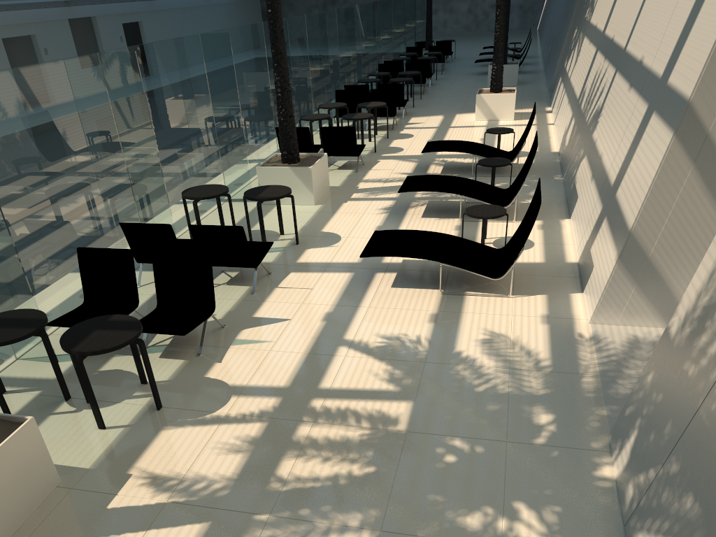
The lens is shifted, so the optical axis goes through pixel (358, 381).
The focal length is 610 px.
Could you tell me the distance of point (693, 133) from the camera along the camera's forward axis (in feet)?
17.6

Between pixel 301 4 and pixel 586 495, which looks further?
pixel 301 4

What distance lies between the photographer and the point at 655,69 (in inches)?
262

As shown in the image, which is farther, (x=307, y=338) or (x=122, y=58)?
(x=122, y=58)

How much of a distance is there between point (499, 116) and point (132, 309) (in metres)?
12.5

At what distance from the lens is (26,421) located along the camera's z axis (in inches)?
175

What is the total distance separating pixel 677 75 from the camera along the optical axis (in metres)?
5.78

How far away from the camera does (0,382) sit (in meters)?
5.93

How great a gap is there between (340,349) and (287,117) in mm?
5767

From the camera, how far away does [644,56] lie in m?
7.35

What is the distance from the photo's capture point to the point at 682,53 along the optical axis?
579 centimetres

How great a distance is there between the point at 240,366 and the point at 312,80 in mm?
11463

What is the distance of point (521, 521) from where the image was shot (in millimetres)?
4236

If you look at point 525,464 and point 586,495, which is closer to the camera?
point 586,495

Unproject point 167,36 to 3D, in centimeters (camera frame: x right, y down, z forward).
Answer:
(-930, -1689, 2977)

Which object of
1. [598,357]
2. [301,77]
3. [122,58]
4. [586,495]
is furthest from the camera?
[301,77]

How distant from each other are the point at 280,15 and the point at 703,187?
7119 millimetres

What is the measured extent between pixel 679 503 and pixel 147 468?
382cm

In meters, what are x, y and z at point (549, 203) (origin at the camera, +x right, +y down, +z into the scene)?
(3.14, -2.92, 10.01)

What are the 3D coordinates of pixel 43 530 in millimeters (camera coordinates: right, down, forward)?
(-2271, 1072, 4404)

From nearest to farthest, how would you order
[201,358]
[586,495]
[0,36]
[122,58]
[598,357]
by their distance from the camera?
[586,495]
[598,357]
[201,358]
[122,58]
[0,36]

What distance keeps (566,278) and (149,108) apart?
614 cm

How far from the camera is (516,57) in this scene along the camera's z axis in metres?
25.3
